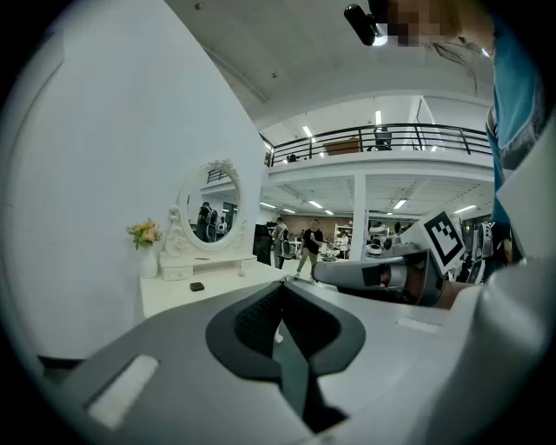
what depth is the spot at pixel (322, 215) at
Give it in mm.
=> about 6231 millimeters
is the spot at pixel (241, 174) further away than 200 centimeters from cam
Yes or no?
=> no
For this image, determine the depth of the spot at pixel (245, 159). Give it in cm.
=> about 114 centimeters
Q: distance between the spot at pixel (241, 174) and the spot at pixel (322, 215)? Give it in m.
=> about 5.66 meters
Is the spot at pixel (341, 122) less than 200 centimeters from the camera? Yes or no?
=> no
